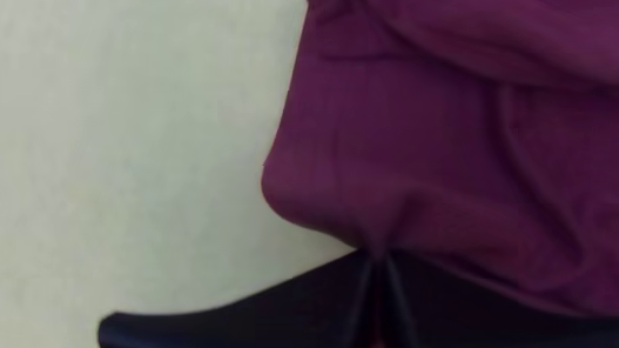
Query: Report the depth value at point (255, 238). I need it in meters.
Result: In this image, the depth of point (255, 238) is roughly 0.171 meters.
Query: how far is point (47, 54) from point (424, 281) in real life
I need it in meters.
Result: The distance separating point (424, 281) and point (47, 54) is roughly 0.216 meters.
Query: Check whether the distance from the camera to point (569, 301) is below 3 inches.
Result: no
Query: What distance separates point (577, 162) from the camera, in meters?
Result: The camera sees point (577, 162) at a depth of 0.153 meters.
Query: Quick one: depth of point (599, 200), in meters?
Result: The distance from the camera to point (599, 200) is 0.151 meters.
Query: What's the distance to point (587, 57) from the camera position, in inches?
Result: Along the camera's viewing axis, point (587, 57) is 4.8 inches out.
